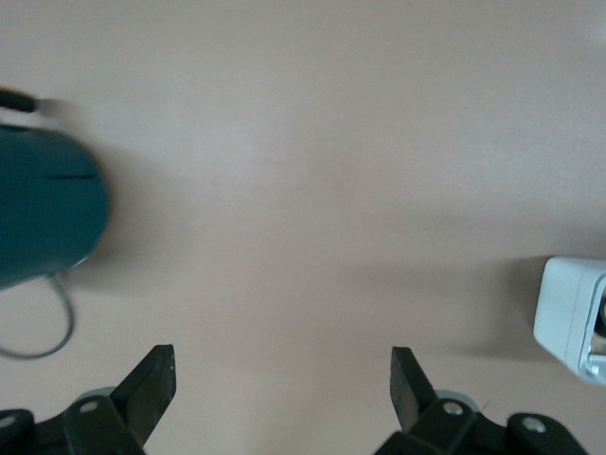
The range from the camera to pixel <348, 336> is 60.3 cm.
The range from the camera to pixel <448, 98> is 54.2 cm.
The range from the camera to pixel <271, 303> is 60.2 cm.
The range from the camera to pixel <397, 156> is 55.8 cm.
